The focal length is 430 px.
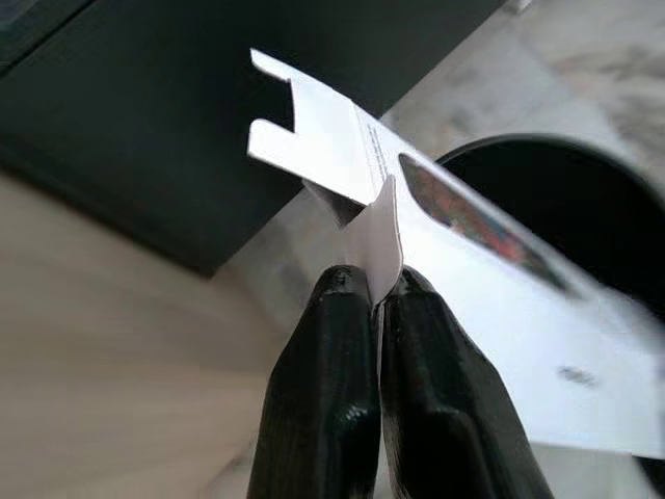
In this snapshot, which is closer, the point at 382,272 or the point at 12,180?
the point at 382,272

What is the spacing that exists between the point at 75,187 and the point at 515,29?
852 mm

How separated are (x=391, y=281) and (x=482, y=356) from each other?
22 mm

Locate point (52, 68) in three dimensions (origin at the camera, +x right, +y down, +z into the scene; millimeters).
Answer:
(-184, -116, 269)

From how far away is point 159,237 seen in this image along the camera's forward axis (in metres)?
0.445

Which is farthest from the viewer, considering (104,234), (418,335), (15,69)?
(104,234)

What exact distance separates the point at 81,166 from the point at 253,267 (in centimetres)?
48.7

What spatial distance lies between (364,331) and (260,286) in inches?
29.29

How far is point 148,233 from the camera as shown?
0.430 m

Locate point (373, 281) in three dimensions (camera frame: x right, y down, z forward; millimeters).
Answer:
(7, 7, 85)

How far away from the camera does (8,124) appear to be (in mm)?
279

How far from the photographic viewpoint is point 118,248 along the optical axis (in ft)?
1.299

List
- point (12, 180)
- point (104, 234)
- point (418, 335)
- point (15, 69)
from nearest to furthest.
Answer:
point (418, 335) → point (15, 69) → point (12, 180) → point (104, 234)

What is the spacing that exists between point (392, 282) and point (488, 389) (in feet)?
0.087

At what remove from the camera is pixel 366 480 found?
0.061 m

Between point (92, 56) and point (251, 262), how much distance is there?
0.551 m

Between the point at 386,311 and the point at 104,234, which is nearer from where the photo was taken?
the point at 386,311

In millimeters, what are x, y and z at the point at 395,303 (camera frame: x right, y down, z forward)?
(10, 10, 74)

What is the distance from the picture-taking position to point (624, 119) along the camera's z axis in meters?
0.712

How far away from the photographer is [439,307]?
71 millimetres

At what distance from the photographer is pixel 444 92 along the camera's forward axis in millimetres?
821

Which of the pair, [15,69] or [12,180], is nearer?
[15,69]

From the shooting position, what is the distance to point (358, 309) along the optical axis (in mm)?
70
